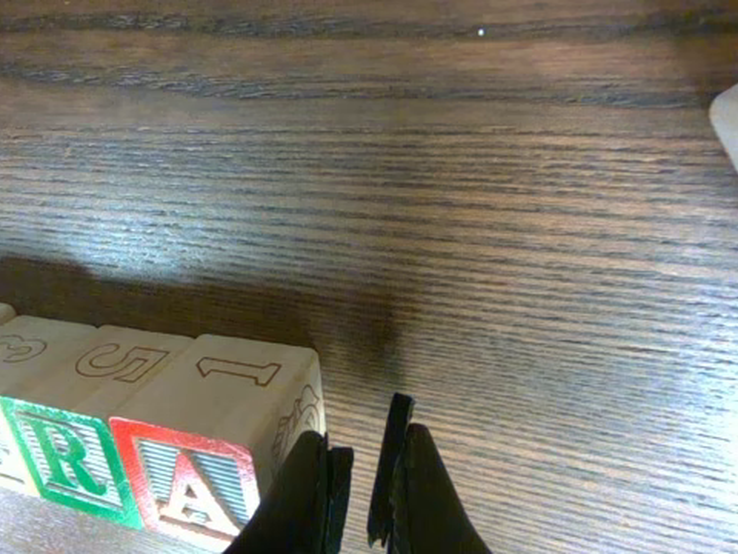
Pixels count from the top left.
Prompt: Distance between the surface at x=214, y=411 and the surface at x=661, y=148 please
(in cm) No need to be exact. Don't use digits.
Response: Eight centimetres

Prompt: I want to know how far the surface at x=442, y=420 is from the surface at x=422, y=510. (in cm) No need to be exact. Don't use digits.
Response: Four centimetres

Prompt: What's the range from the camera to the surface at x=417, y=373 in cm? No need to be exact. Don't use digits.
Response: Ten centimetres

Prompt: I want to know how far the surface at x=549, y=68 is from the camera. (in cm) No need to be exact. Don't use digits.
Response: Seven centimetres

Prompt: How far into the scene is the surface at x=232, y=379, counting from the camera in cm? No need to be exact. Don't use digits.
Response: Ten centimetres

